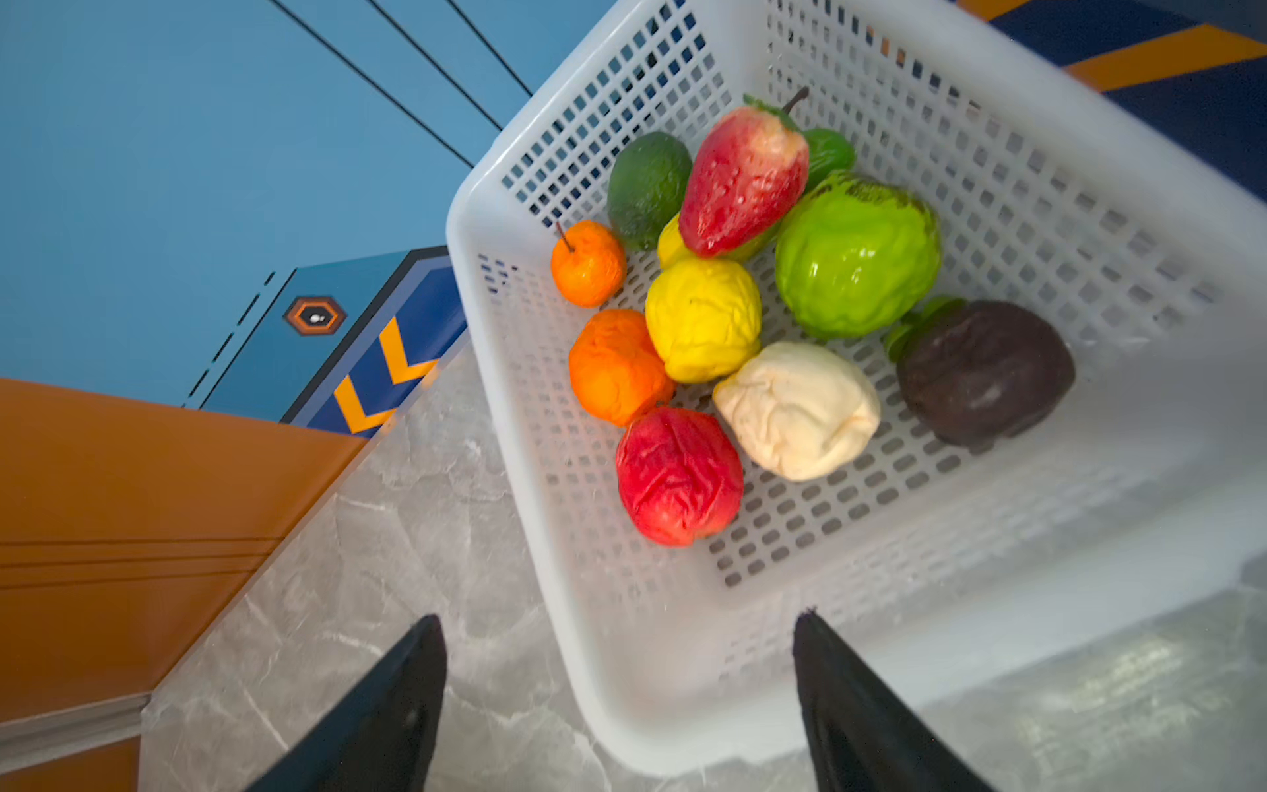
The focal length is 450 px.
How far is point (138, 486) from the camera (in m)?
0.44
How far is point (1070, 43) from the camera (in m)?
0.23
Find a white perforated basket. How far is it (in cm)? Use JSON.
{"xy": [1029, 171], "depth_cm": 16.6}
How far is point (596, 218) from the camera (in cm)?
36.3
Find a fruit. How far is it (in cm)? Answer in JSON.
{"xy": [754, 308], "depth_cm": 25.1}
